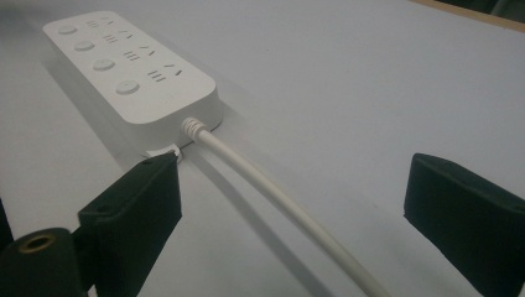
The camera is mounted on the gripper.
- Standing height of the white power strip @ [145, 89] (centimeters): 3
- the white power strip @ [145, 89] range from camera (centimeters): 19
